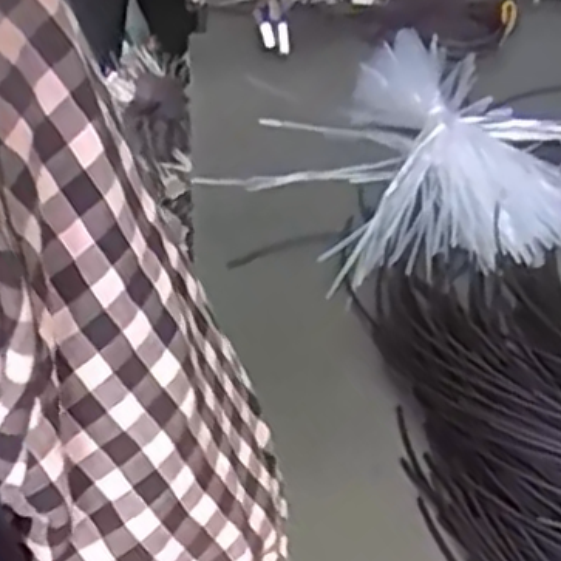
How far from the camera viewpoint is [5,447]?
237 millimetres

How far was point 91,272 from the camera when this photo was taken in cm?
25.1

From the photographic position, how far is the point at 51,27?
0.24 m

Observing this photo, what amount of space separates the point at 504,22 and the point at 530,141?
0.32m

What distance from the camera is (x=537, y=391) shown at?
669 millimetres

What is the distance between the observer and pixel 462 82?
109.5 centimetres

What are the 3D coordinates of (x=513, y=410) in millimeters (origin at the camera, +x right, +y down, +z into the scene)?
(165, 91, 654)

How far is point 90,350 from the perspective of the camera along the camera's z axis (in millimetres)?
254

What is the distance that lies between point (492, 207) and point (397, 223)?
89 mm

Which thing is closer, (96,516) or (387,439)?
(96,516)

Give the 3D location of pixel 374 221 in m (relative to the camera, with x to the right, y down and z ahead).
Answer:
(0.090, -0.054, 0.899)

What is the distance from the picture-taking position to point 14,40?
0.23 metres

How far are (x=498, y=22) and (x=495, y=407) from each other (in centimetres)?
69.9

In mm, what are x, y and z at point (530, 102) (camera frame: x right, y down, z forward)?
(285, -201, 1084)

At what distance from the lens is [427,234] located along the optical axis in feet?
2.87

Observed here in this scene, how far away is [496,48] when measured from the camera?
121.6cm

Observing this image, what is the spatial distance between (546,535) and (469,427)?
9.8cm

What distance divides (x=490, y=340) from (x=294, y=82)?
0.55 meters
